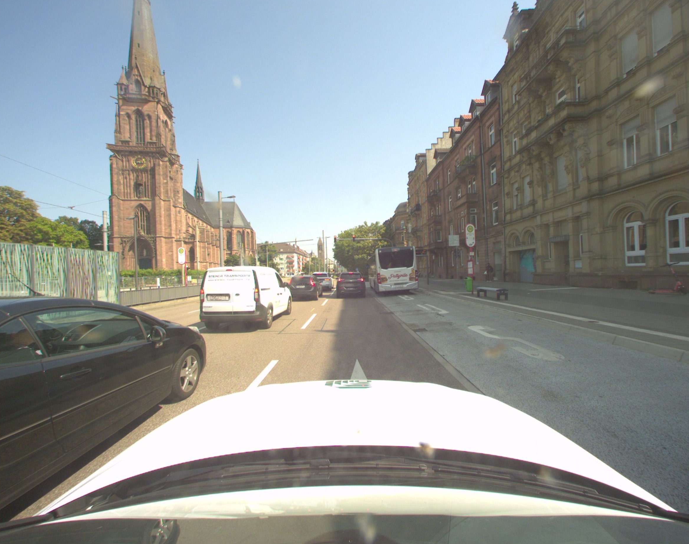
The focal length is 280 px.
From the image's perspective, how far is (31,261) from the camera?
987 cm

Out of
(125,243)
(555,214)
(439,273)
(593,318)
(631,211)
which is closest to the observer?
(593,318)

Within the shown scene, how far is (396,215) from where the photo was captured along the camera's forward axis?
74390 millimetres

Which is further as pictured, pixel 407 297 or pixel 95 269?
pixel 407 297

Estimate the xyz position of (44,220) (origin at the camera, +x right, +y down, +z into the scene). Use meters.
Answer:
(-53.89, -9.19, 51.14)

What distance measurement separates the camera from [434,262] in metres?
45.6

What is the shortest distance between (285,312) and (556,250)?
56.8 ft

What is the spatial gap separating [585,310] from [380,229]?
71492 mm

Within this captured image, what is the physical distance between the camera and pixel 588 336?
557cm

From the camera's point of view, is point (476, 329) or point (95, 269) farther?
point (95, 269)

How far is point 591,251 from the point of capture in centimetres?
1518

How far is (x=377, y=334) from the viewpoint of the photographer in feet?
23.4

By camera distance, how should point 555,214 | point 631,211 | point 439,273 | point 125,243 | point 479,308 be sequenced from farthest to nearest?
1. point 125,243
2. point 439,273
3. point 555,214
4. point 631,211
5. point 479,308

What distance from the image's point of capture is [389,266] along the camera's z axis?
17.5 meters

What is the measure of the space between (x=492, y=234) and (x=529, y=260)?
188 inches

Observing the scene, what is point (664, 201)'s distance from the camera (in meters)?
12.2

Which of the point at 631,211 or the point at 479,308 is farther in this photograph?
the point at 631,211

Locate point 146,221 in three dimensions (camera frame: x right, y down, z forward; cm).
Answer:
(-4786, -1203, 6877)

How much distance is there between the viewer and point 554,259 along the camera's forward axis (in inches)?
707

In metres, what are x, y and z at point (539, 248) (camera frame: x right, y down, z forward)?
(13.15, -1.57, 19.22)

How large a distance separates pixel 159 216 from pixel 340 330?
75.3 metres

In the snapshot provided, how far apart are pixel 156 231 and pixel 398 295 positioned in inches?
2738

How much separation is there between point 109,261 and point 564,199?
2475 centimetres
